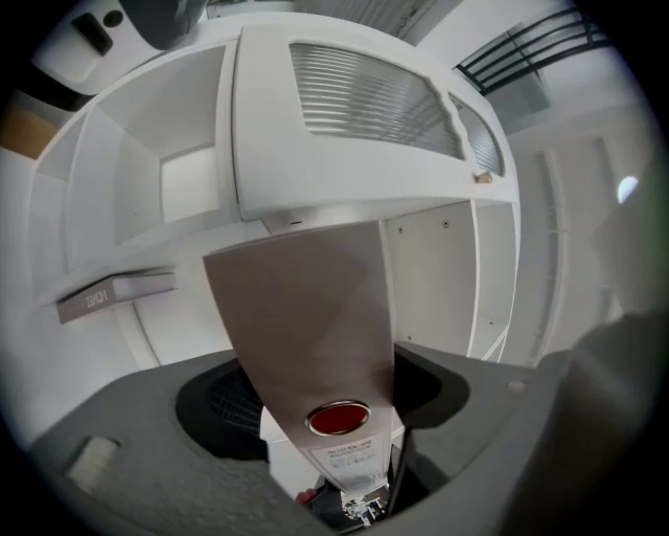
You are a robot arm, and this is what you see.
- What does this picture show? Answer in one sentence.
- A wide-angle view from a gripper shows a taupe, box-like object with a red oval on it in front of a white cabinet with open shelves.
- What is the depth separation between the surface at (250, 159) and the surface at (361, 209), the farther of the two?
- 3.0 in
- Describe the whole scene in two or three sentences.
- A white cabinet with open compartments and a ribbed-glass door fills much of the view, with a flat, book-like item lying on the left. In front of it is a taupe, box-like object with a red oval and a pale label, between dark parts of the gripper. Black metal bars and pale walls are visible at the upper right.
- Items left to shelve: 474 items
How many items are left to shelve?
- There are 474 items left to shelve.
